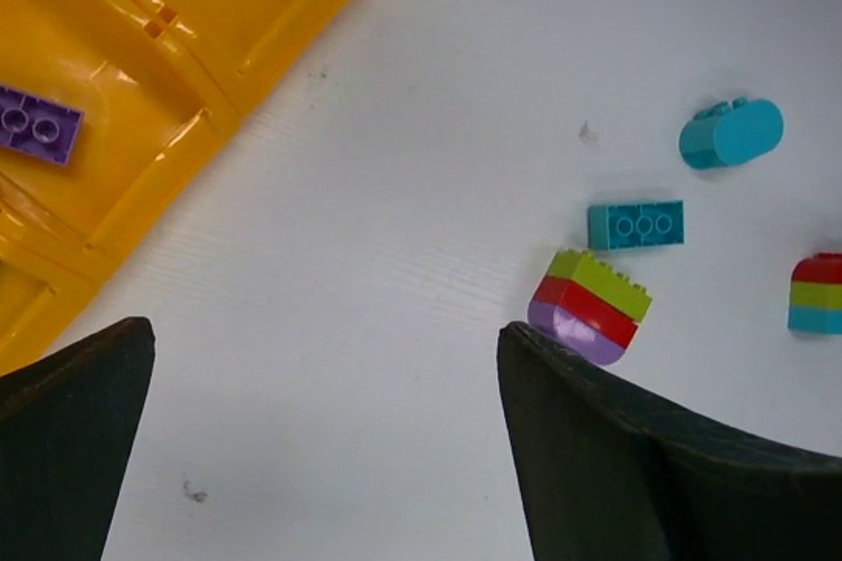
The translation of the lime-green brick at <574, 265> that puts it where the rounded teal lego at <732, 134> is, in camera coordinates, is 12.1 centimeters to the right, 9.2 centimeters up and 2.3 centimeters forward.
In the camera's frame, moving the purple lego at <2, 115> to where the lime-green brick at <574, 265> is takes 32.9 centimeters to the right, 7.9 centimeters down and 8.3 centimeters forward.
